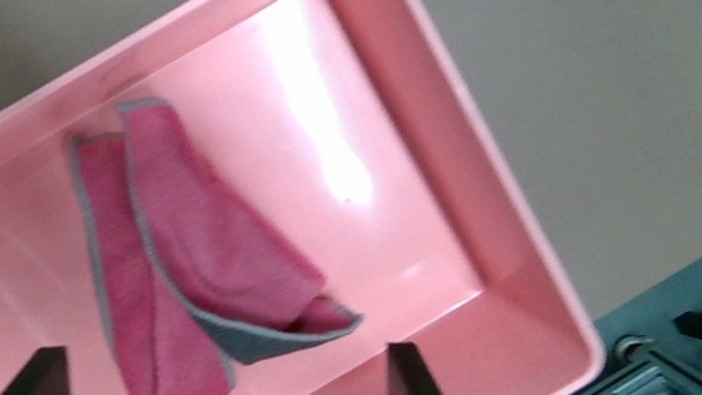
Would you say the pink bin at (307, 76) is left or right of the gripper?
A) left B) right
B)
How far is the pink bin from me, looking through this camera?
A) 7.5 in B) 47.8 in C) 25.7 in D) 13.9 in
D)
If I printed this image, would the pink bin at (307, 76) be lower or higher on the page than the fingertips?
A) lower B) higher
B)
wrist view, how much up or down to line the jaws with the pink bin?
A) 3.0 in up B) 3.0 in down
A)
